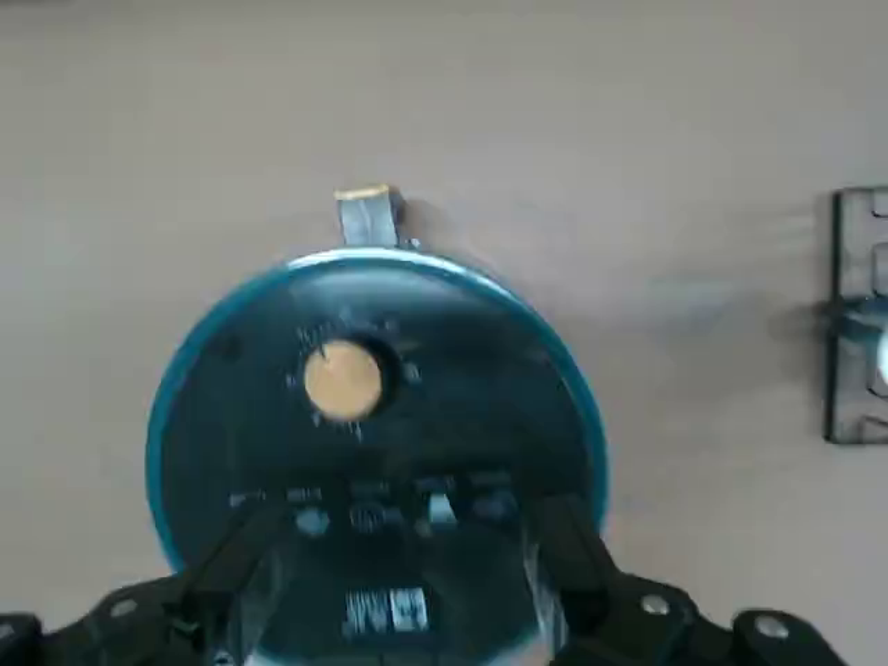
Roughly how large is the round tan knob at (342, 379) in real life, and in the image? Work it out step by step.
Physical size ≈ 3.2 cm
Opposite edges: (324, 343), (361, 416)
Apparent size = √((361 - 324)² + (416 - 343)²) = 82 px
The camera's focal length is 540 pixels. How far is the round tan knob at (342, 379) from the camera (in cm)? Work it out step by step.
Distance from the camera = focal length · physical size / apparent size = 540 · 3.2 / 82 = 21.1 cm
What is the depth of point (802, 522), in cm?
50.2
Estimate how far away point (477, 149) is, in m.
0.47
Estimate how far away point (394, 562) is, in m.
0.24
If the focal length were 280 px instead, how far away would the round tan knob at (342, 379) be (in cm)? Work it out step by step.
Distance from the camera = focal length · physical size / apparent size = 280 · 3.2 / 82 = 10.9 cm
